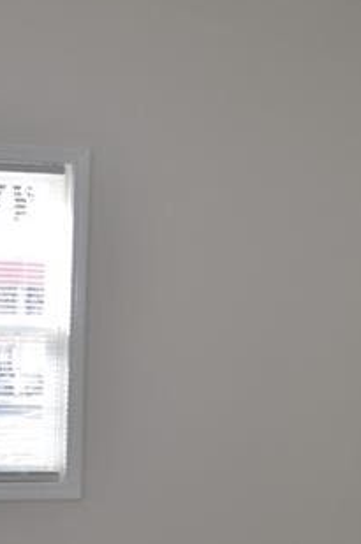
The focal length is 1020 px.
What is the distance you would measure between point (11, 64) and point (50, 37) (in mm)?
162

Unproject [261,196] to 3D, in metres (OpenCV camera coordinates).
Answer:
(0.30, -0.27, 3.77)

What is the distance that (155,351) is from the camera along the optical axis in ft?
12.1

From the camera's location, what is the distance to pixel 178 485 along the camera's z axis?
3.68m

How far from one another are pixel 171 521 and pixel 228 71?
164cm

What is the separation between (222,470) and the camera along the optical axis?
371cm

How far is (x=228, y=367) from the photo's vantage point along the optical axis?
147 inches

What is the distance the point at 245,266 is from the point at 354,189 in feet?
1.69

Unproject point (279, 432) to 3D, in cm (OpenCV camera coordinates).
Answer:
(37, 60, 376)

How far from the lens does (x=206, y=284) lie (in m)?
3.72

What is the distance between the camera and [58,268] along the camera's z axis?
3.60m

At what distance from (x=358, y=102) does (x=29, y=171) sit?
1243mm

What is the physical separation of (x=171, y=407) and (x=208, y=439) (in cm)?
18

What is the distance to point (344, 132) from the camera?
3.84 m

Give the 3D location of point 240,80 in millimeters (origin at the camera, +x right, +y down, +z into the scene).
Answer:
(218, -685, 3760)

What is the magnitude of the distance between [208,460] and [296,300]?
0.68 meters

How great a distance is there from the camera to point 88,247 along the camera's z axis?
3.62 meters

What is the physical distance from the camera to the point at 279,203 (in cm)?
378
